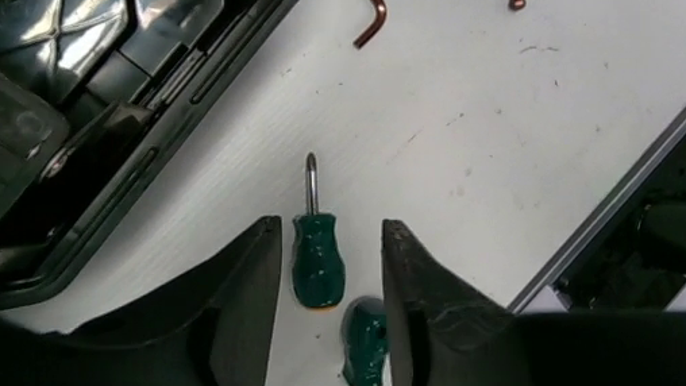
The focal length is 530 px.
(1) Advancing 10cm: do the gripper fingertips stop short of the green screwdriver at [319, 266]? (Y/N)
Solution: N
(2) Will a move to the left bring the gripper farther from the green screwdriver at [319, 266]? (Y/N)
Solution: N
